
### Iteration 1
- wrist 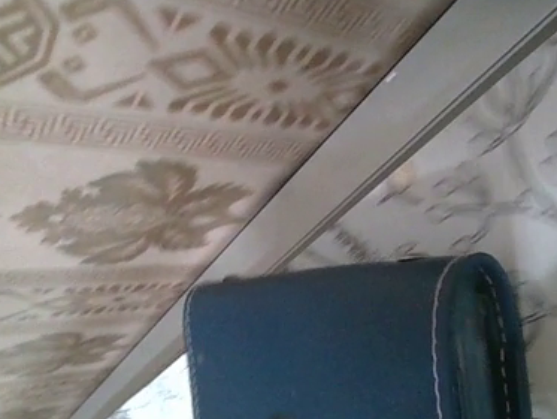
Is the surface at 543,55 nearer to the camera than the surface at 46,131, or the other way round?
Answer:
the surface at 543,55
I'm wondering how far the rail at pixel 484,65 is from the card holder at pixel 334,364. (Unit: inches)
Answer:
2.6 inches
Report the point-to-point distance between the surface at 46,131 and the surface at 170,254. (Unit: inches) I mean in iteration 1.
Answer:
3.6 inches

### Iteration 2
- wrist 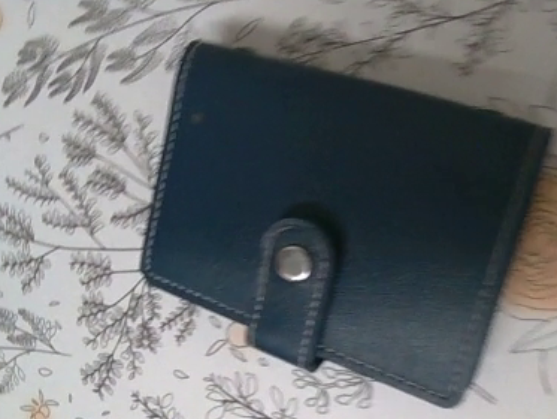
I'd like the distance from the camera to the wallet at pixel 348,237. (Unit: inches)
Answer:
6.0 inches
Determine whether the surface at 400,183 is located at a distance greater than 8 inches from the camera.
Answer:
nope
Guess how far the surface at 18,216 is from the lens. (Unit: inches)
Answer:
9.0 inches

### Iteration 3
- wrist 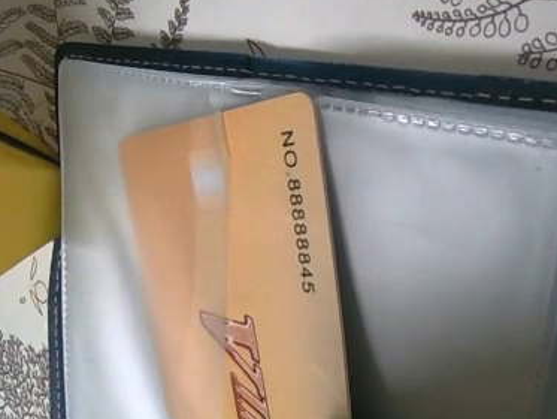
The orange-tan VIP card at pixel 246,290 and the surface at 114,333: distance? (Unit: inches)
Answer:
1.8 inches
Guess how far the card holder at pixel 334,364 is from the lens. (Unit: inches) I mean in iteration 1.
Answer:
4.4 inches
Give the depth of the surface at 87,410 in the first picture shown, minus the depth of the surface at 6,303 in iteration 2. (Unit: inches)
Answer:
5.3 inches
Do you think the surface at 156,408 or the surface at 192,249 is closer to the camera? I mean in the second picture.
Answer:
the surface at 192,249
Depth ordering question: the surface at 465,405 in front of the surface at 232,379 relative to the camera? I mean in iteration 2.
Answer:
yep
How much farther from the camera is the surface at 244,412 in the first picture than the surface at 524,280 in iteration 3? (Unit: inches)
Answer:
2.4 inches
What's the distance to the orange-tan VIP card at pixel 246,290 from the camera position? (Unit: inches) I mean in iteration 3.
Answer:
4.2 inches
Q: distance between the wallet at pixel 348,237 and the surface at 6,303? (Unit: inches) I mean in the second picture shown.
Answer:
5.9 inches
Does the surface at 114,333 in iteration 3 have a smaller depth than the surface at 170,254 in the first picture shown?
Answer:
yep
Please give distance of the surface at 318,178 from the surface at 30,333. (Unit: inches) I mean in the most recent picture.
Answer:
4.4 inches
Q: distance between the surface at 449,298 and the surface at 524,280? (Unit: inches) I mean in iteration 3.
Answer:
0.5 inches
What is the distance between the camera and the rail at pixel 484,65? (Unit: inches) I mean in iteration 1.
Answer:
4.5 inches
